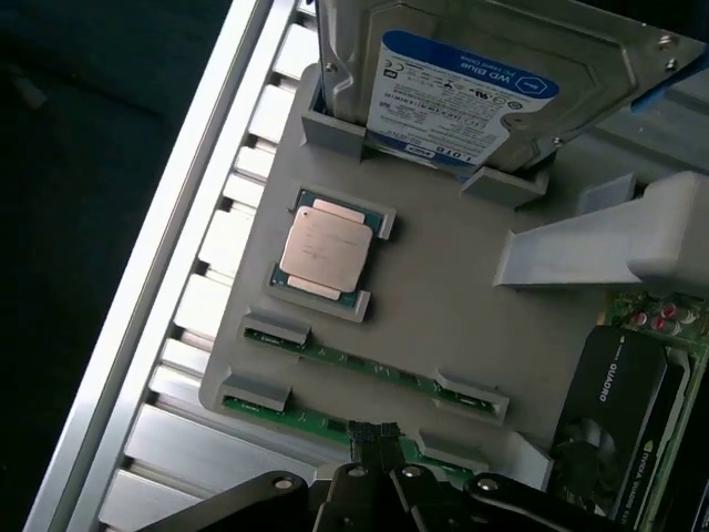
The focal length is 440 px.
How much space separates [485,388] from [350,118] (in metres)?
0.159

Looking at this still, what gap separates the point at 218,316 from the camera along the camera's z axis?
250 millimetres

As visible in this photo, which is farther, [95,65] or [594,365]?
[95,65]

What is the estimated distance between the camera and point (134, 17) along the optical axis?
1107 mm

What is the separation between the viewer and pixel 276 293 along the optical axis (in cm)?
23.5

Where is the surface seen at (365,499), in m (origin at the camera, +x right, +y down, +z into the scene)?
(0.002, 0.049, 0.094)

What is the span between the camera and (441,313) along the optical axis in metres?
0.247

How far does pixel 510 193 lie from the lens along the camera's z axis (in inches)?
8.93

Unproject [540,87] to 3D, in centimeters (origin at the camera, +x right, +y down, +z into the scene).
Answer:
(6.0, -5.9, 13.8)

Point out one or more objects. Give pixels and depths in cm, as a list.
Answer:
- upright hard drive (465, 100): 16.0 cm
- CPU (324, 245): 23.3 cm
- grey holder (443, 300): 24.7 cm
- graphics card (625, 410): 18.6 cm

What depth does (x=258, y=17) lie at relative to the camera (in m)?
0.259

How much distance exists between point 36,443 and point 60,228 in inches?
20.84

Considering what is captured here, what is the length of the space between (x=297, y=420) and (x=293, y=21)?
0.756 ft

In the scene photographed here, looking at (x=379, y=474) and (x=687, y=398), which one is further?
(x=687, y=398)

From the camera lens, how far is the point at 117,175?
3.543 feet

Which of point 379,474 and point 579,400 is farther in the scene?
point 579,400

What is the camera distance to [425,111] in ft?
0.586

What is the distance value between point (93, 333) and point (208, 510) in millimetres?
1155
